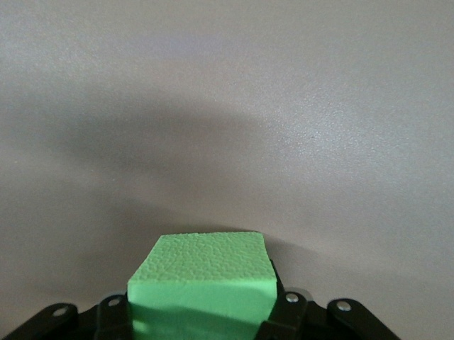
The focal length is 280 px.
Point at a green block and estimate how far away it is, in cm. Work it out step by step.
Location: (202, 286)
Opposite edges: (128, 285), (276, 285)
Apparent size = 276 - 128 = 148 px
True size ~ 5.8 cm
Distance from the camera = focal length * true size / apparent size = 280 * 5.8 / 148 = 11.0 cm
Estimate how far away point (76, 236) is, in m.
0.167
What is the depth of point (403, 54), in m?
0.147
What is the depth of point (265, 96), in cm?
15.2
